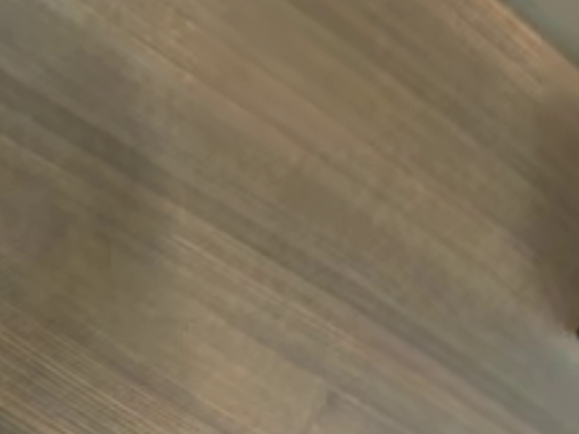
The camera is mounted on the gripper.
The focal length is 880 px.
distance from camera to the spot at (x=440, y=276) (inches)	20.2
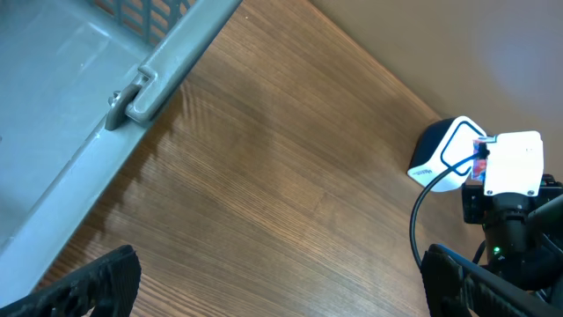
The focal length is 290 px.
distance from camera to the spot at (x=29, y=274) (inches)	4.1
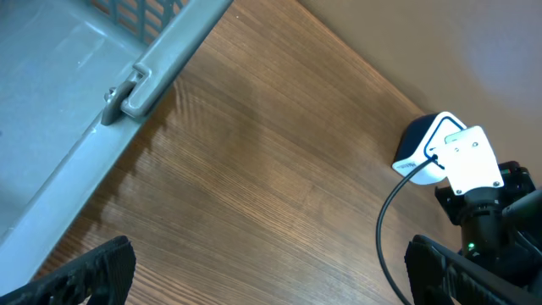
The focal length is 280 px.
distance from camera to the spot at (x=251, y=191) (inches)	16.7
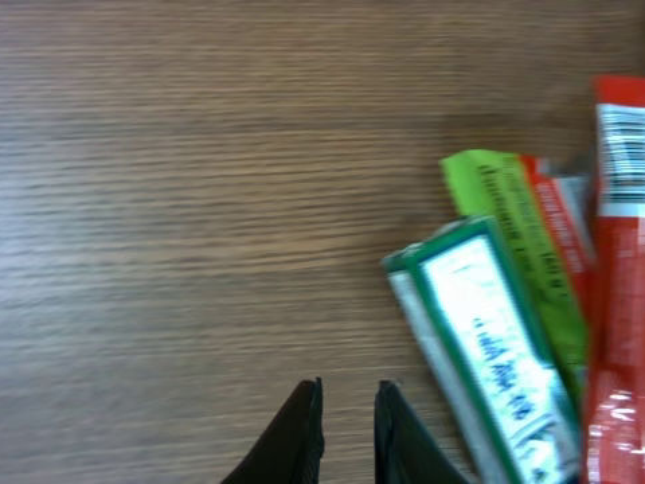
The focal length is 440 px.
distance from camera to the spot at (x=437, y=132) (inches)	6.6
